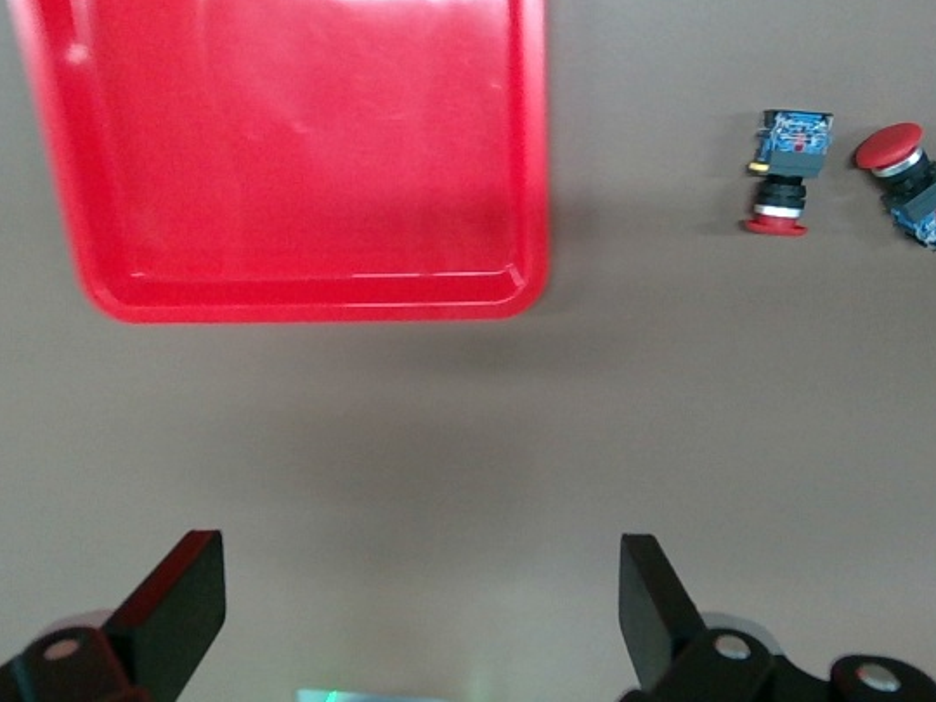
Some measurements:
Would a small pan to the left move the red tray at pixel (290, 94) closer to the edge of the picture? No.
After exchanging the two side halves of this picture, would the right half contain the red-capped button at pixel (890, 146)? No.
After the wrist spins the camera 360 degrees about its viewing axis, where does the red tray at pixel (290, 94) appear, left or right? Left.
